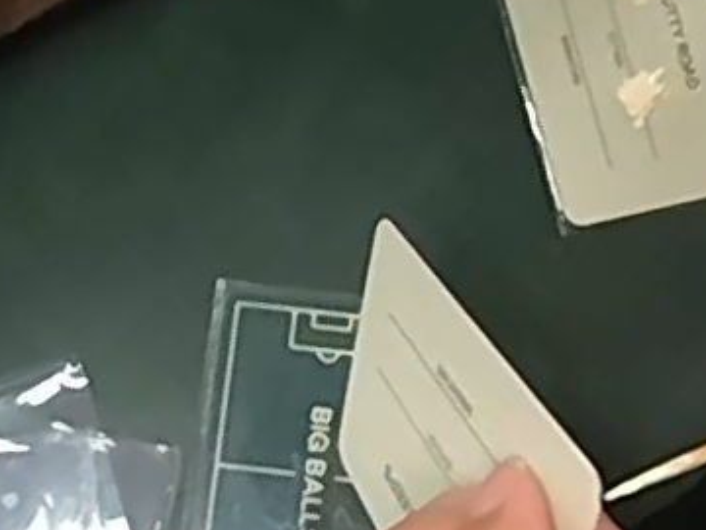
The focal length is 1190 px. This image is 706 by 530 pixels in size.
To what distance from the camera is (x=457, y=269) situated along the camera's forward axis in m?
0.292

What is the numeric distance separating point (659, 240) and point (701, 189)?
0.017 meters

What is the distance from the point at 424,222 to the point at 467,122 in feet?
0.092

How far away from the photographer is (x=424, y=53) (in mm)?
302

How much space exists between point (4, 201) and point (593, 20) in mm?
156

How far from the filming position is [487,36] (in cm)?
30.3

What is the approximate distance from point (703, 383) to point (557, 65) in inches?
3.43

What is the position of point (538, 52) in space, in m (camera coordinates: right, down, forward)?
(0.047, -0.054, 0.303)

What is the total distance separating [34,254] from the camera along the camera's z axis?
0.952 ft

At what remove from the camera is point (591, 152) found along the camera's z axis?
299 millimetres

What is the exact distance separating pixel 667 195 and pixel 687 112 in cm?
2.2

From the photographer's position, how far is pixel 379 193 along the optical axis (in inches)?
11.74

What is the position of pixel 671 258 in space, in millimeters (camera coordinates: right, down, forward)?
(79, -2, 295)

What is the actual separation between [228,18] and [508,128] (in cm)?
7.6

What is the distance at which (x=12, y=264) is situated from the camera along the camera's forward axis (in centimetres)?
29.0

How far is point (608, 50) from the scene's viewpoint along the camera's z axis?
304 millimetres

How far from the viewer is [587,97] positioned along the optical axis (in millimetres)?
301

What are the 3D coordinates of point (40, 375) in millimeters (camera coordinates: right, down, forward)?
(-76, 27, 288)
